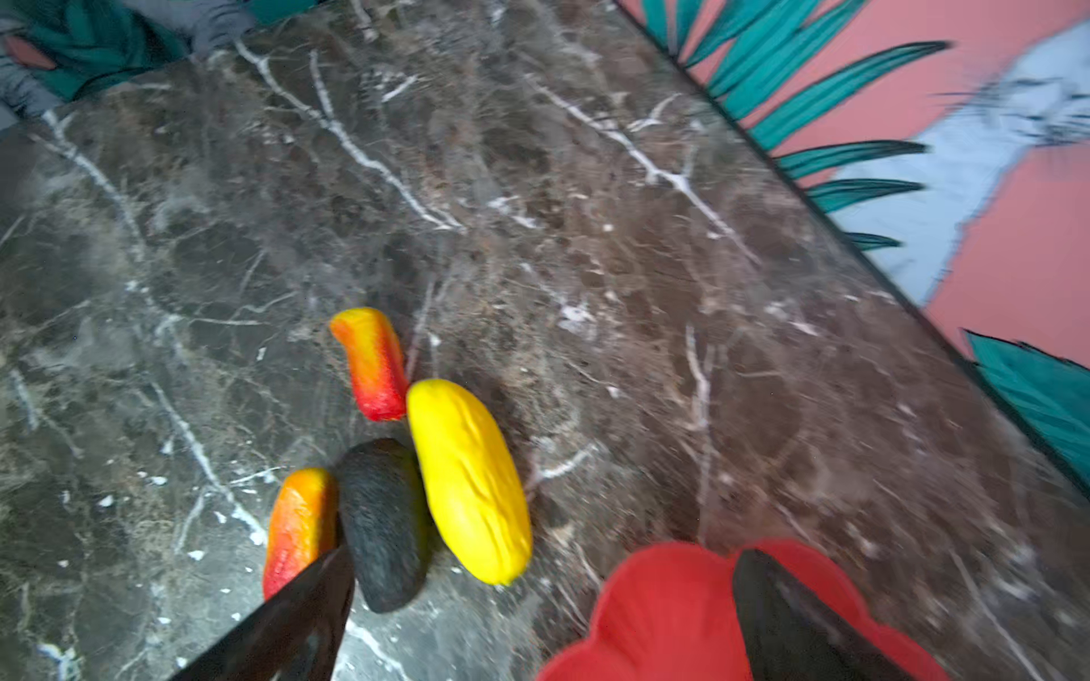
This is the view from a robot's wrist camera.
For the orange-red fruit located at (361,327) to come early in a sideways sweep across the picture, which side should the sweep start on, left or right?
left
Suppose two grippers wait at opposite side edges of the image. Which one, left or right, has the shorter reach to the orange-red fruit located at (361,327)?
left
